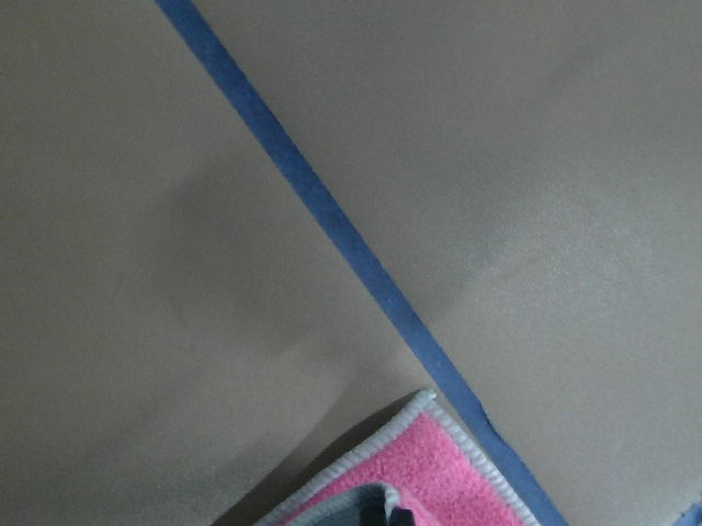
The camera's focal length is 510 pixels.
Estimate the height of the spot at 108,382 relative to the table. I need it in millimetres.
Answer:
The spot at 108,382 is 0 mm above the table.
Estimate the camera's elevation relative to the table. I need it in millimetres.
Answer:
The camera is 190 mm above the table.
